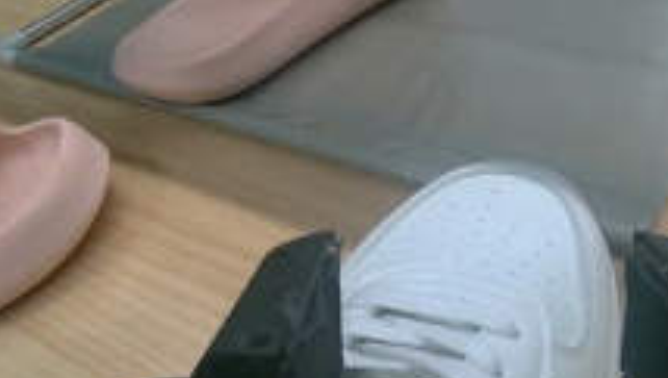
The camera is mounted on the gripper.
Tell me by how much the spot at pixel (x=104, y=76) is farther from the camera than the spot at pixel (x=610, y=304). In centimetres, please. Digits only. 26.1
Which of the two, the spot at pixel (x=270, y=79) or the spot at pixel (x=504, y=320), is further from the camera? spot at pixel (x=270, y=79)
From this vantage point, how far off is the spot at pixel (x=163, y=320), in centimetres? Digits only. 29.0
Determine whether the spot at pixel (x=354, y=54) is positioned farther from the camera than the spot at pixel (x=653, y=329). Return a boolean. true
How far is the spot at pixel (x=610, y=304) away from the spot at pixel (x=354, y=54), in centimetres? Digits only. 26.0
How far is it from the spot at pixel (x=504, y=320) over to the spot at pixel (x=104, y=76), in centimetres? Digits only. 35.6
